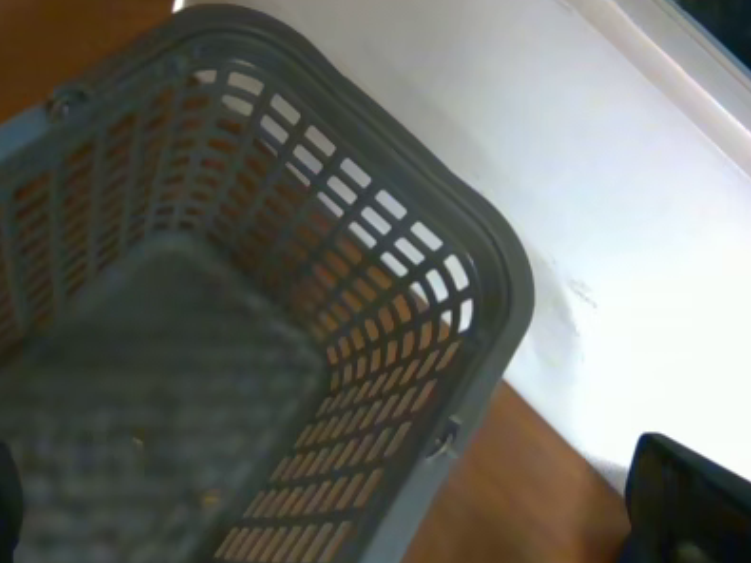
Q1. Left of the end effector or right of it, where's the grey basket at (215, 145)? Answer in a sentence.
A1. From the hand's current position, the grey basket at (215, 145) is to the left.

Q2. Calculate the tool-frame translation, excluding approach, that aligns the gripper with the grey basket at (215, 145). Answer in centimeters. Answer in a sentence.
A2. Aligning the claw with the grey basket at (215, 145) in the tool frame takes 9.4 centimeters to the left and 7.2 centimeters down.

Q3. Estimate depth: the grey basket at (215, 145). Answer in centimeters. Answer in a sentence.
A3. Looking through the camera, the grey basket at (215, 145) is about 51.0 centimeters away.

